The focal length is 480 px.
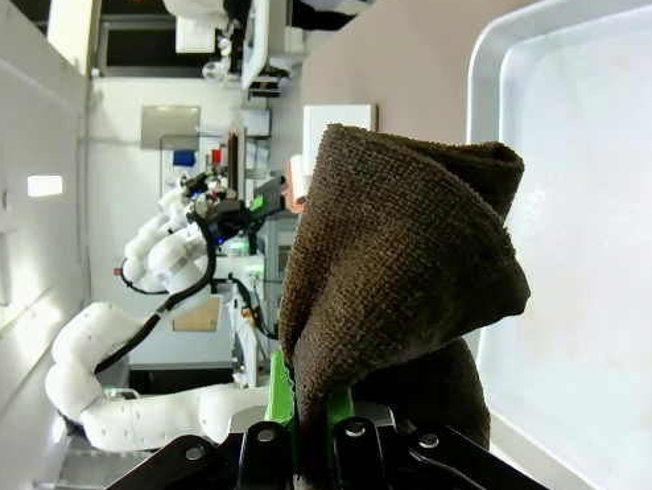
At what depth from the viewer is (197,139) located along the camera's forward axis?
5.746 m

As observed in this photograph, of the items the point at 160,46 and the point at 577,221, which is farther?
the point at 160,46

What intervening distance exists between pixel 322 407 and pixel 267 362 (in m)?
2.489

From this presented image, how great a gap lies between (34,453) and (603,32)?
428.7 cm

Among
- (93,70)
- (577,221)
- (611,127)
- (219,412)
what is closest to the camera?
(611,127)

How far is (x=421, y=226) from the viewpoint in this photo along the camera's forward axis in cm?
11.2

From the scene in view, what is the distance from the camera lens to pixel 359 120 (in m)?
0.666

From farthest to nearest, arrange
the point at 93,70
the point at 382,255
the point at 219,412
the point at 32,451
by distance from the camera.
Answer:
the point at 93,70 > the point at 32,451 > the point at 219,412 > the point at 382,255

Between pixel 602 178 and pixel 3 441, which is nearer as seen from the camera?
pixel 602 178

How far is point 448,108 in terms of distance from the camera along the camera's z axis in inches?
19.41

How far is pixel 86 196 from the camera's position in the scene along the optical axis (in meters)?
5.441

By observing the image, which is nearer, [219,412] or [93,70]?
[219,412]

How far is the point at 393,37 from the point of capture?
0.610 m

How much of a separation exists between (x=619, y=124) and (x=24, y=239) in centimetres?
414.9

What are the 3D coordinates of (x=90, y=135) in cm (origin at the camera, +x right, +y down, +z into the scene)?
(-291.9, -136.3, 540.1)

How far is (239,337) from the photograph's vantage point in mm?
2889

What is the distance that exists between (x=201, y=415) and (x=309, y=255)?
2.896ft

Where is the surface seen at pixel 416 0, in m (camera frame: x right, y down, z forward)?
(0.116, -0.301, 0.539)

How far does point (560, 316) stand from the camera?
0.335 metres

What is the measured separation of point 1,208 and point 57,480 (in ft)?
8.184

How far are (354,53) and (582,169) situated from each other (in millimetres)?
532

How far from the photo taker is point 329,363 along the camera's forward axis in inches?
4.46

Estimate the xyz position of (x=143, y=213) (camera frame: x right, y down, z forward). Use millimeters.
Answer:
(-2262, -389, 5681)
